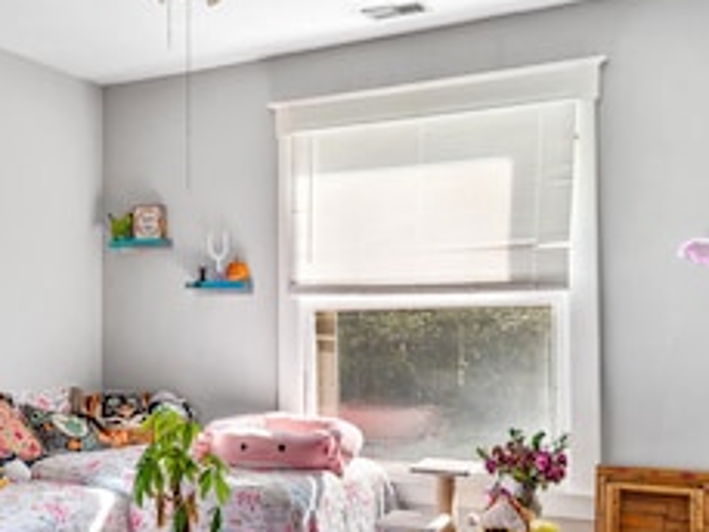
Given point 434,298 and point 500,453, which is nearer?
point 500,453

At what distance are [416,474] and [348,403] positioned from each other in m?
0.56

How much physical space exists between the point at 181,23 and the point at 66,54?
0.81 m

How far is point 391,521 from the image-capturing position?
4.07 metres

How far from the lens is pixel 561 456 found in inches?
150

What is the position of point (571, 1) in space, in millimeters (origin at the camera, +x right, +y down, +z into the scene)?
(937, -1165, 4404)

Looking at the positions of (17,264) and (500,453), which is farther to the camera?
(17,264)

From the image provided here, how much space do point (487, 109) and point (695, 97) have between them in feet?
2.89

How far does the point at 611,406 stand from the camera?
425cm

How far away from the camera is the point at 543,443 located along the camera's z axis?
4.21 meters

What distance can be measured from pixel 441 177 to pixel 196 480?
96.6 inches

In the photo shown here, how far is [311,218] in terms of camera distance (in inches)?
194

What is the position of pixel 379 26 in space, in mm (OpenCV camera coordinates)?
(93, -1140, 4619)

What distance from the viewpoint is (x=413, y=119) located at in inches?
186

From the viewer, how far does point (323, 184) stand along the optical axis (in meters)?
4.92

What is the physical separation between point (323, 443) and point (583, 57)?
2.09 metres

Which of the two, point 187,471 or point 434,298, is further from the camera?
point 434,298

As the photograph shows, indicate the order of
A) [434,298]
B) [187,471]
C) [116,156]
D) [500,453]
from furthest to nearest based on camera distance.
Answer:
[116,156]
[434,298]
[500,453]
[187,471]

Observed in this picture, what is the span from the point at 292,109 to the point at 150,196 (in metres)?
1.03

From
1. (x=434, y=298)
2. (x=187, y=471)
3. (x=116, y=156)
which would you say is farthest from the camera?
(x=116, y=156)

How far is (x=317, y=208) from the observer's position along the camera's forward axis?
4927mm

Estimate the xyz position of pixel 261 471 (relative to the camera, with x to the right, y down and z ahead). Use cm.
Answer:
(-44, 96, 422)

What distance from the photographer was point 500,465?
370cm
